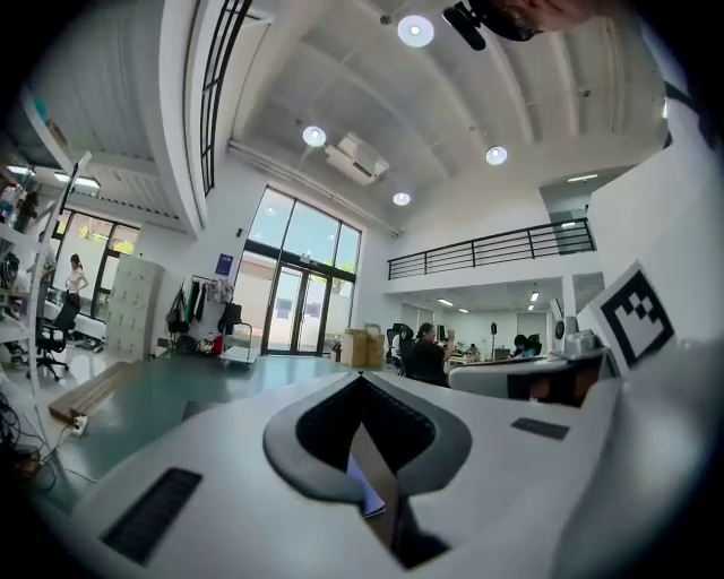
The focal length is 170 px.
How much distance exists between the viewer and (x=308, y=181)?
424.8 cm

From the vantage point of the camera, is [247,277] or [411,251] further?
[411,251]

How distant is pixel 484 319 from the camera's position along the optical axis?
6432 mm

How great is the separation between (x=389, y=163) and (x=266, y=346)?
6.28 m

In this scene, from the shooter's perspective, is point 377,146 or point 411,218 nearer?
point 377,146

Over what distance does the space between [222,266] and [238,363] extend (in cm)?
208.3

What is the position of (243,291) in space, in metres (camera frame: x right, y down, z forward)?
(-2.752, 0.053, 3.606)

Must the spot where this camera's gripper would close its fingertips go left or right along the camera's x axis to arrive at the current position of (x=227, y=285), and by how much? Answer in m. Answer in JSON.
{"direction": "left", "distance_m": 2.684}

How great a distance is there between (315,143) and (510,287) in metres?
6.09

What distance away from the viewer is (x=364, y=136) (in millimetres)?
3729

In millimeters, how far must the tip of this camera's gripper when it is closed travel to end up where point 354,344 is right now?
4377

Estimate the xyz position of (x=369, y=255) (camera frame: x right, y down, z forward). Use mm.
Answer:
(340, -1198, 5916)

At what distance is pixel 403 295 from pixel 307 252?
3.83 meters

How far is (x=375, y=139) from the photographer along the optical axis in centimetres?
381.2

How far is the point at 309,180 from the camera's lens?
4.22 metres

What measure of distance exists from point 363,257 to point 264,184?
3.73m

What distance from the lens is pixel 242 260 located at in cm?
363.0

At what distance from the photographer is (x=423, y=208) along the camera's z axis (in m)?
5.72

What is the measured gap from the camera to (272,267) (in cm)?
411.8

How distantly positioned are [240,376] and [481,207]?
7.02 metres

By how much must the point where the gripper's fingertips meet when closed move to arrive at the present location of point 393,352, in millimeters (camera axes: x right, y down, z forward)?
(622, 1144, 2964)

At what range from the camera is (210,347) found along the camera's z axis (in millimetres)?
2503

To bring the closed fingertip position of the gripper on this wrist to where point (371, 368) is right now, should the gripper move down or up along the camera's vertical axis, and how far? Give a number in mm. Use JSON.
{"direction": "down", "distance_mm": 2012}

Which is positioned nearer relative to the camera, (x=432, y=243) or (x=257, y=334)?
(x=257, y=334)

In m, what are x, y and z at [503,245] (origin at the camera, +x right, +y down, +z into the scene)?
(3.769, -1.127, 3.612)
